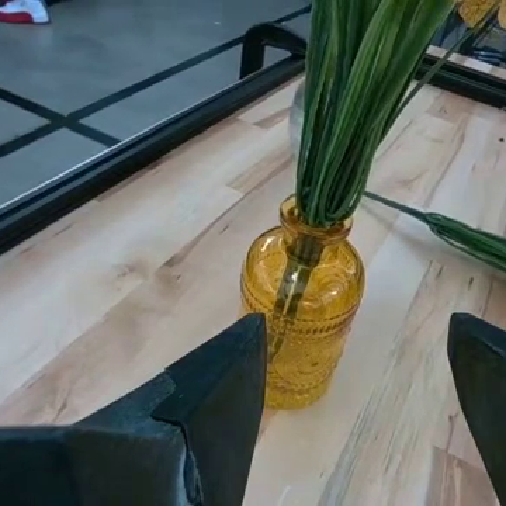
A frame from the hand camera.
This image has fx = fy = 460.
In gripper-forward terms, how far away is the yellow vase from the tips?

Roughly 0.099 m ahead of the tips.

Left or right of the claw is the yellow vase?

Confirmed: left.

